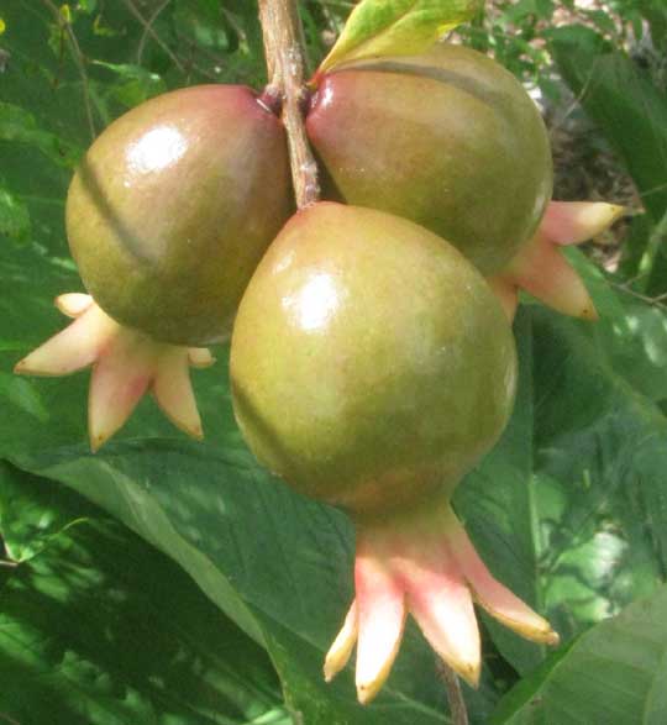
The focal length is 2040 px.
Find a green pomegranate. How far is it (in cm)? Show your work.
Location: (382, 418)
Edge pixels: (330, 203), (471, 681)
Apparent size = sqrt((471 - 330)^2 + (681 - 203)^2) = 498 px
Physical size: about 8.6 cm
Distance = focal length * physical size / apparent size = 2040 * 8.6 / 498 = 35.2 cm
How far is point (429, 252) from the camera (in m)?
0.355
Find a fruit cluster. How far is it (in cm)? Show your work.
Location: (337, 306)
Edge pixels: (234, 89), (476, 682)
Apparent size = sqrt((476 - 234)^2 + (682 - 89)^2) = 640 px
Physical size: about 11.6 cm
Distance = focal length * physical size / apparent size = 2040 * 11.6 / 640 = 37.0 cm
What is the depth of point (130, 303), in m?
0.381
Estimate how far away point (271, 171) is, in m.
0.373
